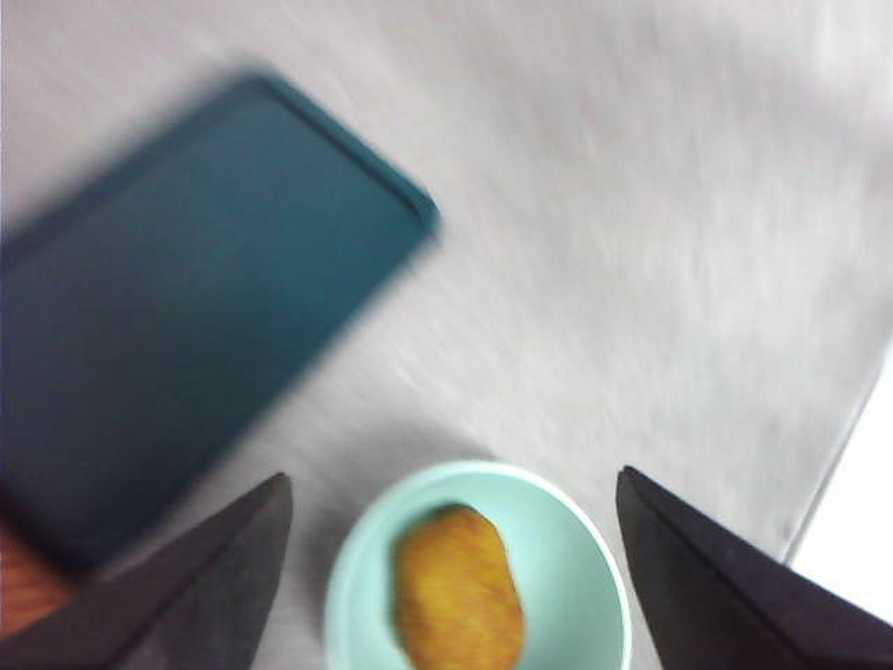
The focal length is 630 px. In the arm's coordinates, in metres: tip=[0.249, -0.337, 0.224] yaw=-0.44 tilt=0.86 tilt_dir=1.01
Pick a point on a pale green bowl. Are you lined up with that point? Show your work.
Pale green bowl: pixel (568, 582)
Spot straight below the gripper: (407, 588)
Error right in the picture ≈ 0.075 m
Error up in the picture ≈ 0.005 m
Picture right, in the arm's axes = (cos(yaw), sin(yaw)) = (cos(-0.44), sin(-0.44)) = (0.905, -0.426)
Picture up, in the arm's axes = (-sin(yaw), cos(yaw)) = (0.426, 0.905)
Move = error right × picture right + error up × picture up = 0.075 × (0.905, -0.426) + 0.005 × (0.426, 0.905) = (0.070, -0.027) m
New position = tip + move = (0.249, -0.337) + (0.070, -0.027) = (0.319, -0.364) m
Distance to move = √(0.070² + (-0.027)²) = 0.075 m
Lined up (within 0.02 m)? 0.075 ≥ 0.02, so no
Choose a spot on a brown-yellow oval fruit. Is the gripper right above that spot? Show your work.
Brown-yellow oval fruit: pixel (461, 617)
Spot straight below the gripper: (407, 588)
Error right in the picture ≈ 0.022 m
Error up in the picture ≈ -0.011 m
Picture right, in the arm's axes = (cos(yaw), sin(yaw)) = (cos(-0.44), sin(-0.44)) = (0.905, -0.426)
Picture up, in the arm's axes = (-sin(yaw), cos(yaw)) = (0.426, 0.905)
Move = error right × picture right + error up × picture up = 0.022 × (0.905, -0.426) + (-0.011) × (0.426, 0.905) = (0.015, -0.019) m
New position = tip + move = (0.249, -0.337) + (0.015, -0.019) = (0.264, -0.356) m
Distance to move = √(0.015² + (-0.019)²) = 0.024 m
Lined up (within 0.02 m)? 0.024 ≥ 0.02, so no
